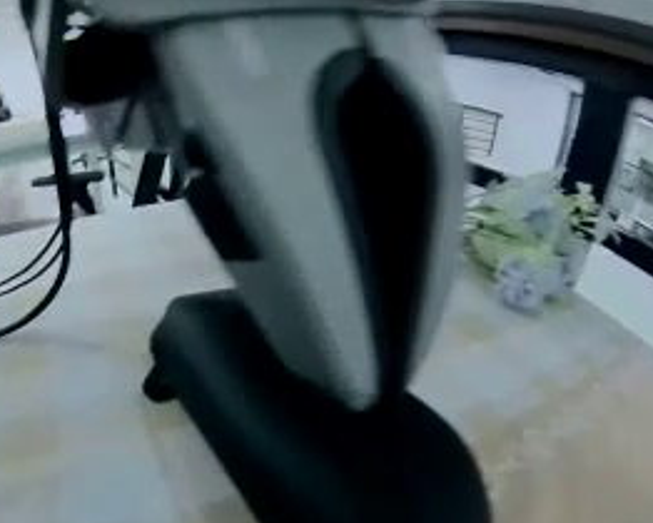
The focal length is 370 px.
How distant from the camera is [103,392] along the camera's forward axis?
0.153 m

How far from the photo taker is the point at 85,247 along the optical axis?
316mm

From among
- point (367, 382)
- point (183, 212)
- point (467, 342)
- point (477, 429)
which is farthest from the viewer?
point (183, 212)

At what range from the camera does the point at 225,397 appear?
0.120 meters

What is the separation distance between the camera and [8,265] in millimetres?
268

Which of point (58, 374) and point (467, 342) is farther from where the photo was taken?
point (467, 342)

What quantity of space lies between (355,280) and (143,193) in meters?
0.747

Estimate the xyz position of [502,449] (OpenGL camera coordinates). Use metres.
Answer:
(0.091, -0.083, -0.177)

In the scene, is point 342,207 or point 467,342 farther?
point 467,342

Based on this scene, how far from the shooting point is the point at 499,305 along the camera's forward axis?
1.055 ft

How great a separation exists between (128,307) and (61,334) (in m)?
0.051

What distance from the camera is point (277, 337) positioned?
0.115 metres

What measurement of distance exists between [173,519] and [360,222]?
0.381 ft

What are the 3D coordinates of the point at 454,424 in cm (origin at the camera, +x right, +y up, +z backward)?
(6.8, -7.5, -18.6)

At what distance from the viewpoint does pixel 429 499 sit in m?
0.096

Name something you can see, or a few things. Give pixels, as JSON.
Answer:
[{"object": "case", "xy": [365, 479]}]

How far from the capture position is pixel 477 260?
0.359 metres

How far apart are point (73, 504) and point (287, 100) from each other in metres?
0.150
